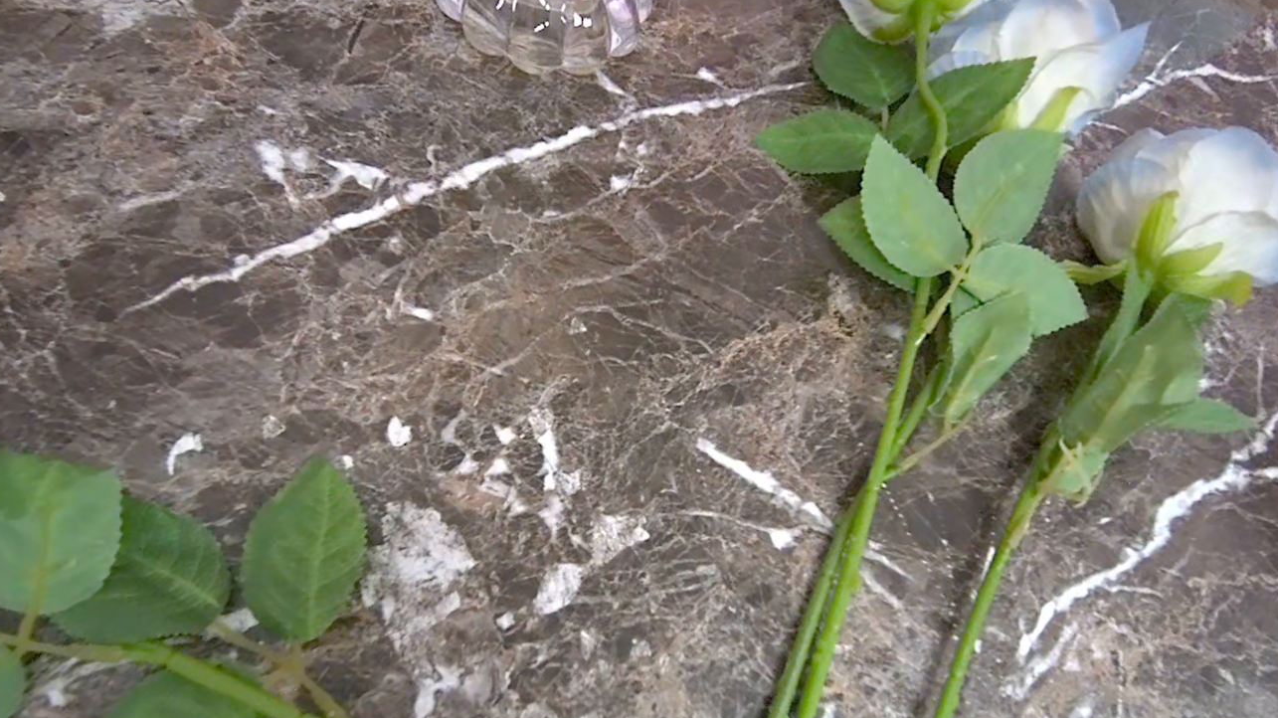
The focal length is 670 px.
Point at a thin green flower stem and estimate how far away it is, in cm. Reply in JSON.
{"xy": [147, 651], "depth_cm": 17.5}
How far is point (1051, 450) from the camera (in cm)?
25.0
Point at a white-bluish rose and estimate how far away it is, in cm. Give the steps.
Pixel: (1049, 25)
Edge pixels: (979, 8), (1111, 102)
Apparent size = √((1111 − 979)² + (102 − 8)²) = 162 px
Real size ≈ 6.3 cm
Depth = focal length × real size ÷ apparent size = 670 × 6.3 ÷ 162 = 26.1 cm
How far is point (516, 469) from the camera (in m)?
0.219
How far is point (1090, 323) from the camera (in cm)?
29.3
